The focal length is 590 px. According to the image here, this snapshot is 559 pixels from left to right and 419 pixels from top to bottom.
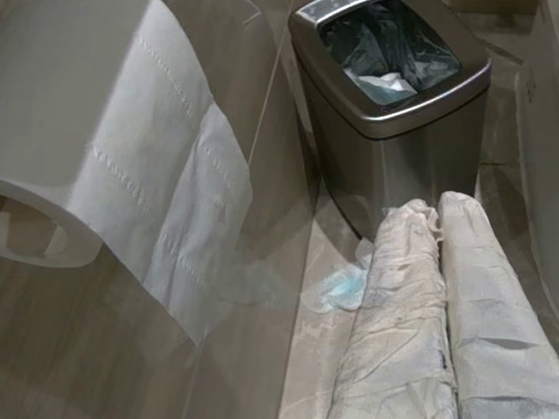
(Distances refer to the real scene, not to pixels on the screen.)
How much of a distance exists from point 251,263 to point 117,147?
43.0cm

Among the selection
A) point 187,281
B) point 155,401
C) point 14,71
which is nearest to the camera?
point 14,71

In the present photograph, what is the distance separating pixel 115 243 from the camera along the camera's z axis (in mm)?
229

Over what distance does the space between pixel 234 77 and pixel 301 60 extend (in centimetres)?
13.4

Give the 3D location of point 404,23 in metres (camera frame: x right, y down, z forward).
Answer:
(0.162, -0.241, 0.750)

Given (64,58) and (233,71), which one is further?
(233,71)

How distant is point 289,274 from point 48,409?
18.66 inches

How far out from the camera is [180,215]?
27.8cm

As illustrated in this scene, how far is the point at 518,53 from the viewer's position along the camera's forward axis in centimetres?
108.9

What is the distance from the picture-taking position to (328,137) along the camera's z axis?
0.735m

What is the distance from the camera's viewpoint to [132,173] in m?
0.240

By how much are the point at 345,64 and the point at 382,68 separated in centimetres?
6.1

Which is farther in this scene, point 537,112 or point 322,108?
point 537,112

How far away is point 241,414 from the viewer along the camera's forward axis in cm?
63.2

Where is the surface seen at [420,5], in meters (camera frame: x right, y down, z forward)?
(0.174, -0.251, 0.709)

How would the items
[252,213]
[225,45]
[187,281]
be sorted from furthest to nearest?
[252,213], [225,45], [187,281]

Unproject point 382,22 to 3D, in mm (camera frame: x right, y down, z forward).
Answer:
(136, -244, 762)

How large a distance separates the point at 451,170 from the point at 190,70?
51.0cm

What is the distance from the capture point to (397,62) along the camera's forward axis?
0.804m

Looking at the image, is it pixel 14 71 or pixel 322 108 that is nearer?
pixel 14 71

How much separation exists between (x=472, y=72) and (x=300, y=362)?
43.8cm

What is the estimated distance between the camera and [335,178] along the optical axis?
31.68 inches

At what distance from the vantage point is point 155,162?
25.4cm
